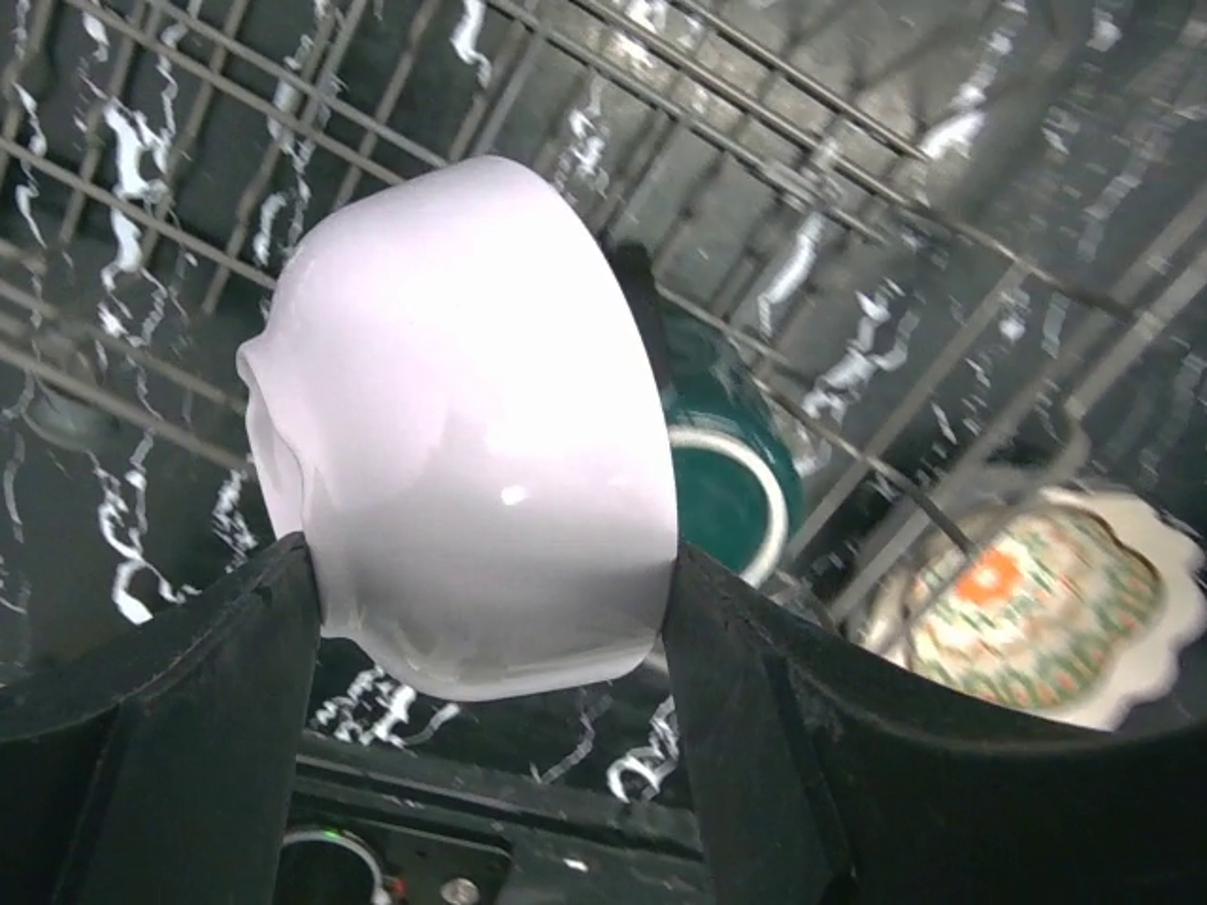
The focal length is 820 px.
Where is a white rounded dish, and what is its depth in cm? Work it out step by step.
Location: (1060, 626)
Opposite edges: (927, 547), (1182, 646)
Apparent span = sqrt((1182 - 927)^2 + (646 - 547)^2) = 274 px
Physical span: about 10.8 cm
Depth = focal length * physical span / apparent span = 820 * 10.8 / 274 = 32.3 cm
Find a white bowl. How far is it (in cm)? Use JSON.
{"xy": [455, 415], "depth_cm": 12.0}
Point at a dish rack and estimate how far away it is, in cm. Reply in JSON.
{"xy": [655, 74], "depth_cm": 28.4}
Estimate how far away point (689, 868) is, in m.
0.45
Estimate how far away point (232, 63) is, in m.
0.28
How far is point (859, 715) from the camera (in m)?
0.07
